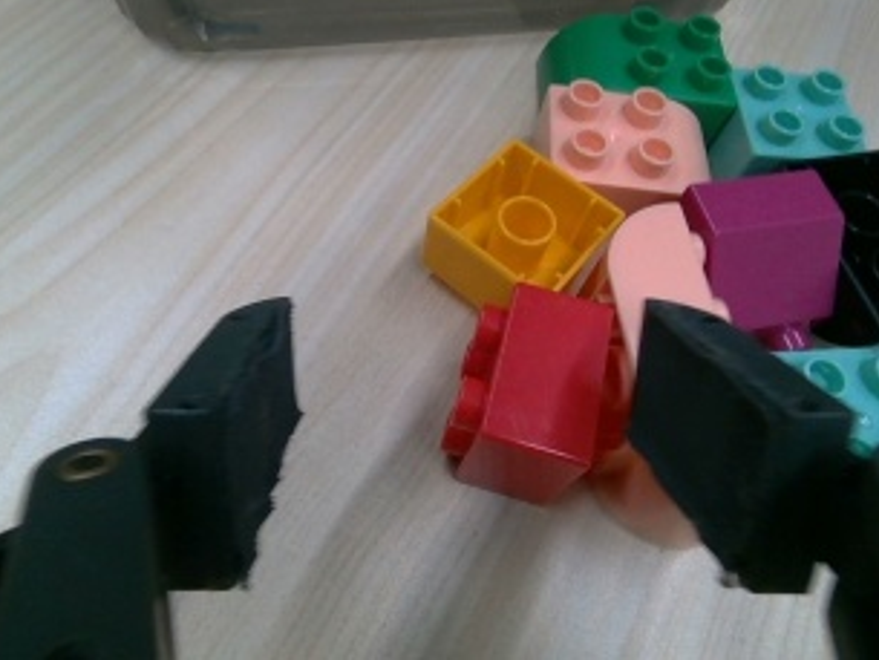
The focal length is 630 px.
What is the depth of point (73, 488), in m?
0.062
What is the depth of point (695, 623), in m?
0.122
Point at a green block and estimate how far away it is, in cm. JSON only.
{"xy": [629, 50], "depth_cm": 17.2}
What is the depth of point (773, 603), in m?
0.124
